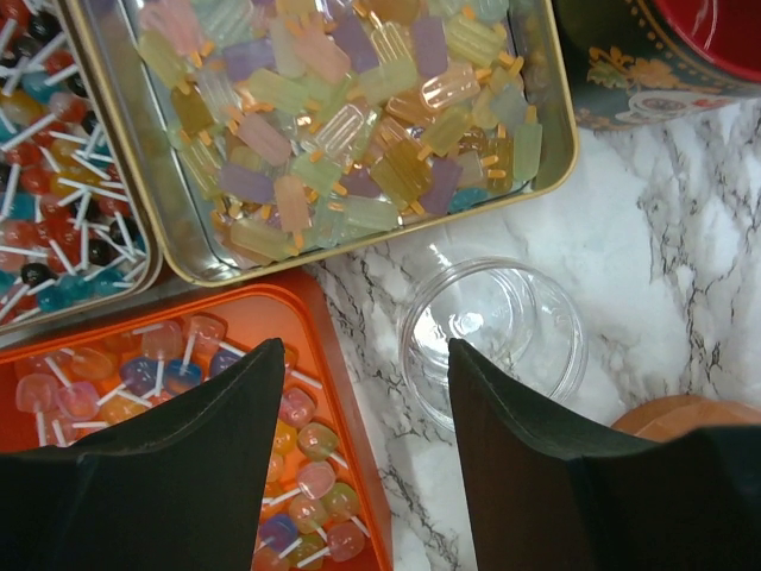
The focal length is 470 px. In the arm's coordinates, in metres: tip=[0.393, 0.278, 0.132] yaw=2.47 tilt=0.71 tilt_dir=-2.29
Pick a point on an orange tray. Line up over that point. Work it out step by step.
Orange tray: pixel (287, 302)
Where the gripper would land: (365, 290)
Offset right in the picture ≈ -0.034 m
Offset up in the picture ≈ 0.005 m, after correcting for the viewing angle (in raw pixels, the point is below the landing spot)
Picture right, in the arm's axes = (cos(yaw), sin(yaw)) = (cos(2.47), sin(2.47)) = (-0.783, 0.622)
Picture up, in the arm's axes = (-sin(yaw), cos(yaw)) = (-0.622, -0.783)
Move = offset right × picture right + offset up × picture up = -0.034 × (-0.783, 0.622) + 0.005 × (-0.622, -0.783) = (0.024, -0.025) m
New position = tip + move = (0.393, 0.278) + (0.024, -0.025) = (0.417, 0.253) m
Length of the move = √(0.024² + (-0.025)²) = 0.035 m
Lined up before moving (within 0.02 m)? 0.035 ≥ 0.02, so no
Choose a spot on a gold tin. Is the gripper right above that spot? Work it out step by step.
Gold tin: pixel (136, 107)
Where the gripper would land: (365, 290)
Offset right in the picture ≈ -0.102 m
Offset up in the picture ≈ 0.091 m
Picture right, in the arm's axes = (cos(yaw), sin(yaw)) = (cos(2.47), sin(2.47)) = (-0.783, 0.622)
Picture up, in the arm's axes = (-sin(yaw), cos(yaw)) = (-0.622, -0.783)
Move = offset right × picture right + offset up × picture up = -0.102 × (-0.783, 0.622) + 0.091 × (-0.622, -0.783) = (0.023, -0.135) m
New position = tip + move = (0.393, 0.278) + (0.023, -0.135) = (0.416, 0.143) m
Length of the move = √(0.023² + (-0.135)²) = 0.137 m
Lined up (within 0.02 m)? 0.137 ≥ 0.02, so no
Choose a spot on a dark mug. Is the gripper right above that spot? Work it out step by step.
Dark mug: pixel (646, 60)
Where the gripper would land: (365, 290)
Offset right in the picture ≈ 0.094 m
Offset up in the picture ≈ 0.092 m
Picture right, in the arm's axes = (cos(yaw), sin(yaw)) = (cos(2.47), sin(2.47)) = (-0.783, 0.622)
Picture up, in the arm's axes = (-sin(yaw), cos(yaw)) = (-0.622, -0.783)
Move = offset right × picture right + offset up × picture up = 0.094 × (-0.783, 0.622) + 0.092 × (-0.622, -0.783) = (-0.131, -0.014) m
New position = tip + move = (0.393, 0.278) + (-0.131, -0.014) = (0.262, 0.264) m
Length of the move = √((-0.131)² + (-0.014)²) = 0.132 m
Lined up (within 0.02 m)? 0.132 ≥ 0.02, so no
